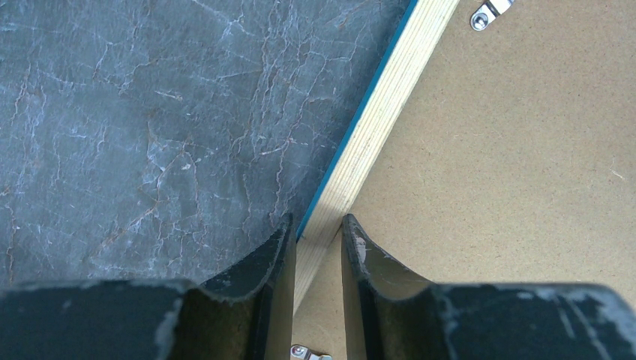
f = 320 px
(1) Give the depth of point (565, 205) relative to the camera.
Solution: 15.2 cm
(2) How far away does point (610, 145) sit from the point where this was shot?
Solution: 14.5 cm
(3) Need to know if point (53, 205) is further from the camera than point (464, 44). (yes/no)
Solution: yes
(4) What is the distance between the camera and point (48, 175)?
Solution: 15.5 cm
